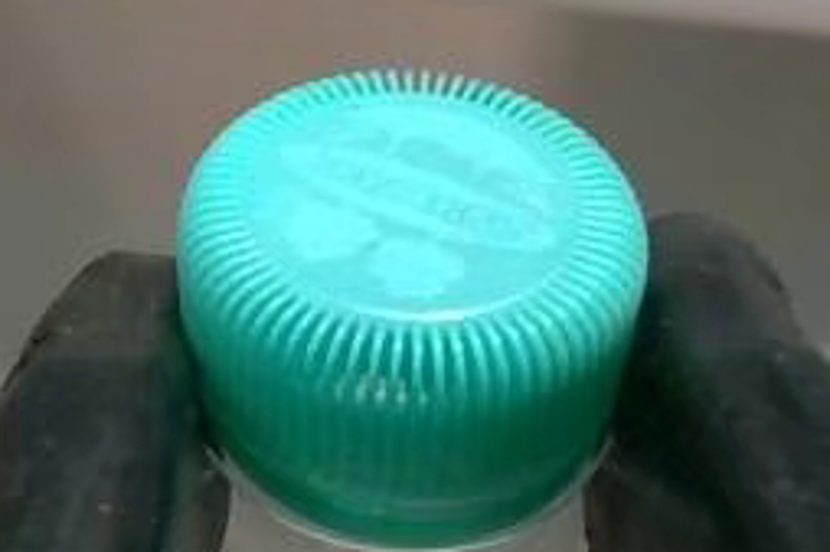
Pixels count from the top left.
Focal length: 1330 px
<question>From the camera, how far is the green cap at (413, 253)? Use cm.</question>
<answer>8.1cm.</answer>
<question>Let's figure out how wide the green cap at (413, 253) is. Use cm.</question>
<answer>2.8cm.</answer>
